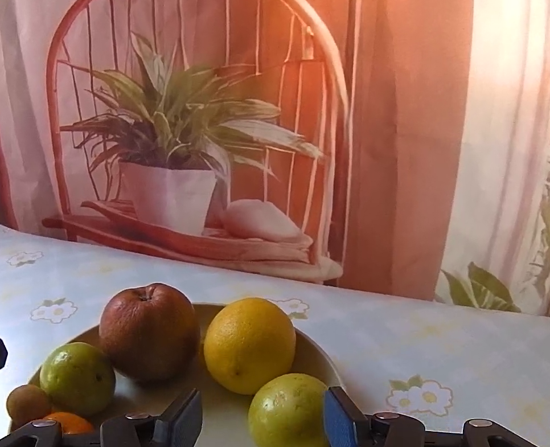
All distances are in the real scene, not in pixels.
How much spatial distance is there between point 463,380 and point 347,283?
0.233 metres

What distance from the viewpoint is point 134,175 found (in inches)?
20.49

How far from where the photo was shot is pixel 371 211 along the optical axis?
0.445m

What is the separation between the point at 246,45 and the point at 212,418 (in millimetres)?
344

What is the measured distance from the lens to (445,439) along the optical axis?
8.1cm

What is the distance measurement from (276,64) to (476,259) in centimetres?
29.1

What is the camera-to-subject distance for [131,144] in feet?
1.652

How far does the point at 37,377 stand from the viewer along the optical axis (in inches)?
8.88

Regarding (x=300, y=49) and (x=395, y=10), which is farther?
(x=300, y=49)

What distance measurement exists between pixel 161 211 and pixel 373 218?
25.8 centimetres

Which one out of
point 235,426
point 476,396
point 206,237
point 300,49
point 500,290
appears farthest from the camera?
point 206,237

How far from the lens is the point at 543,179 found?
365 mm

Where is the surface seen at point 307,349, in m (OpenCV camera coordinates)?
(0.020, 0.077, 0.256)

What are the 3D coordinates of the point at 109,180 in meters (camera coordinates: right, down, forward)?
(-0.220, -0.063, 0.542)

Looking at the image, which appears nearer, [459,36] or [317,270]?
[459,36]

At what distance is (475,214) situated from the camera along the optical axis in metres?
0.409

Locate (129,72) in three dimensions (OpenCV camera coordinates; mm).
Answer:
(-167, -183, 461)

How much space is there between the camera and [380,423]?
9.0 cm

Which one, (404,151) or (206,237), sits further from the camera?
(206,237)

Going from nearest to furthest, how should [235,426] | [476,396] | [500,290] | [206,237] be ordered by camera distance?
1. [235,426]
2. [476,396]
3. [500,290]
4. [206,237]

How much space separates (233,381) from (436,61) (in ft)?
1.075

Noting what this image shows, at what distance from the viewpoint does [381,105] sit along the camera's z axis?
39.5 centimetres

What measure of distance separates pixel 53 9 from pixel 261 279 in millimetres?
437
